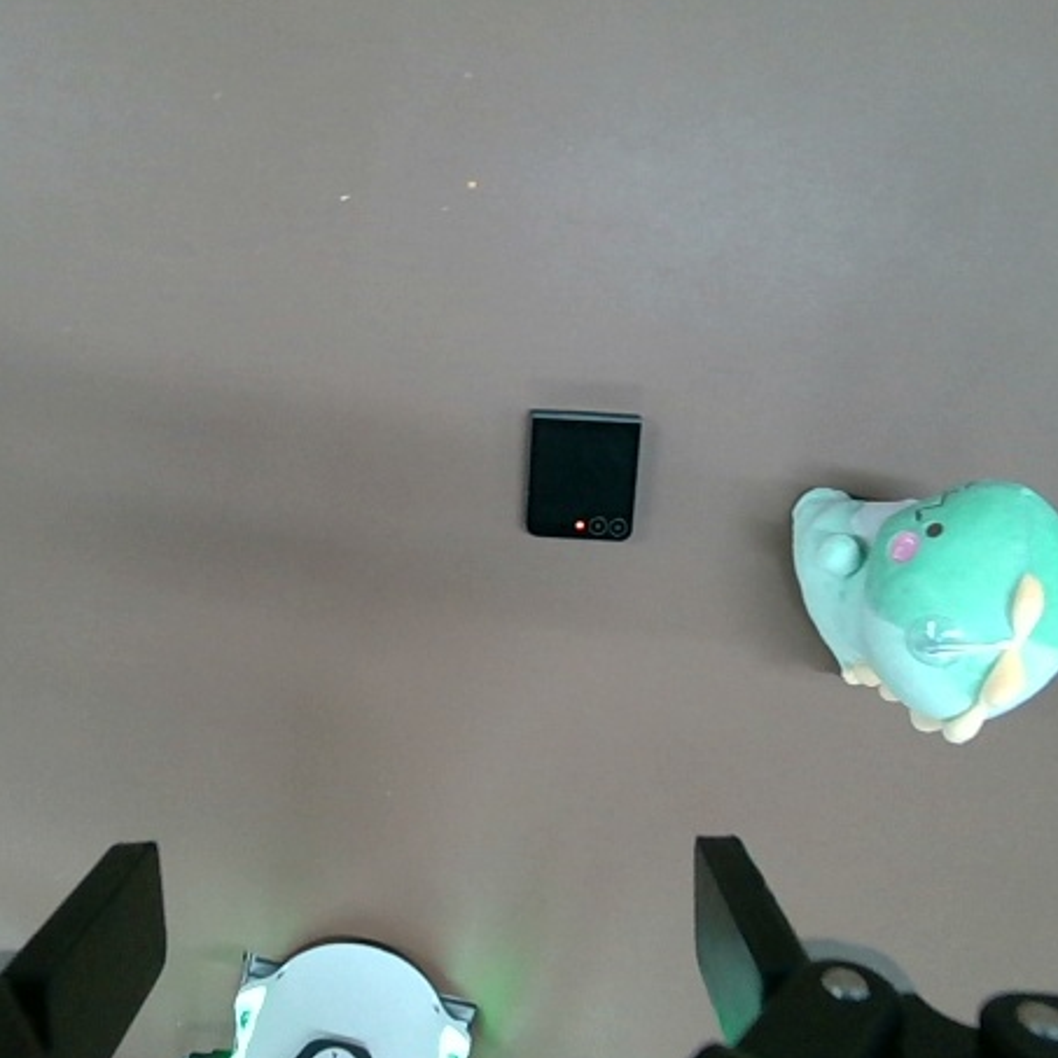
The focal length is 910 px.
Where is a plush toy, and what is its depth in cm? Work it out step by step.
Location: (947, 599)
Edge pixels: (937, 498), (948, 738)
Size in the image = √((948 − 937)² + (738 − 498)²) = 240 px
Physical size ≈ 12.4 cm
Distance = focal length × physical size ÷ size in the image = 910 × 12.4 ÷ 240 = 47.0 cm
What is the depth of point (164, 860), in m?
0.695
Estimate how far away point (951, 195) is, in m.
0.544
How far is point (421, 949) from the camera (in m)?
0.701
